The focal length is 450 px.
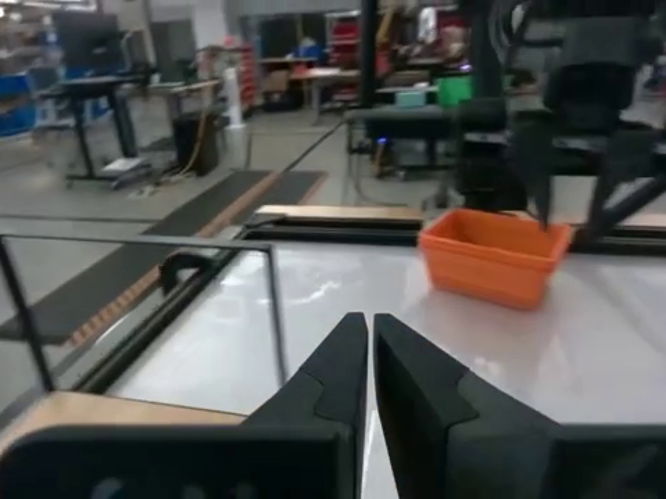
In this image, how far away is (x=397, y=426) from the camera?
0.262ft

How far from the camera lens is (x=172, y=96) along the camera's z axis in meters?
3.768

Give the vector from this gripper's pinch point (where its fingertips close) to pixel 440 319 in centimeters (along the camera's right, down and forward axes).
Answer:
(11.1, 5.8, 39.2)

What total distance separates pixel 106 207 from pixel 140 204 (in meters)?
0.258

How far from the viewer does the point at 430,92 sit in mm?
1071

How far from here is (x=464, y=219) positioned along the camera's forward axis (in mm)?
606

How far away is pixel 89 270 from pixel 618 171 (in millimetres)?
2609

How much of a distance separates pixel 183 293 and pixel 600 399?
1.492ft

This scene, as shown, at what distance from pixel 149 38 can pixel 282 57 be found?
47.12 inches

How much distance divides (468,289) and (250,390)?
27.8cm

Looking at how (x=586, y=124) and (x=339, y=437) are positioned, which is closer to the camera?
(x=339, y=437)

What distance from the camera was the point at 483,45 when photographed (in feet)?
1.970

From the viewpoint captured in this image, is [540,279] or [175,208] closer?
[540,279]

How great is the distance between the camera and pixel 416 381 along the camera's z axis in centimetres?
7.0

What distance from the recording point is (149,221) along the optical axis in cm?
302.8

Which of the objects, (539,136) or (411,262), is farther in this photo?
(411,262)

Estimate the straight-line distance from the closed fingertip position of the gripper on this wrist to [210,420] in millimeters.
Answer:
250

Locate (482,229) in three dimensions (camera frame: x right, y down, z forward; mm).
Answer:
(197, -27, 596)

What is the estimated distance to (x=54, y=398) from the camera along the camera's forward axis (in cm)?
34.9

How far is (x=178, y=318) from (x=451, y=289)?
0.329 m

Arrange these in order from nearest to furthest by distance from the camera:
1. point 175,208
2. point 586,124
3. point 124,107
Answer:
point 586,124 → point 175,208 → point 124,107

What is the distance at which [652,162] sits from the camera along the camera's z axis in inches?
13.17

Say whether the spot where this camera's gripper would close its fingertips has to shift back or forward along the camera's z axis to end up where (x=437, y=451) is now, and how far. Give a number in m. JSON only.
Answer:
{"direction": "back", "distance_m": 0.048}

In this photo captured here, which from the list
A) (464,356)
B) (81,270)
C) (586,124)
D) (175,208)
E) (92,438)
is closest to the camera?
(92,438)

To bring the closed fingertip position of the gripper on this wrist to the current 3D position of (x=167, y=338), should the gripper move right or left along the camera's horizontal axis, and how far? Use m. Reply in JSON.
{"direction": "left", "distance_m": 0.191}

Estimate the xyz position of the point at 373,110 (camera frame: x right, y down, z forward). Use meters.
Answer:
(0.094, -0.323, 1.042)

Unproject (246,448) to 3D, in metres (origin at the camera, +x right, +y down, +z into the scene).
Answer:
(-0.007, 0.015, 0.034)
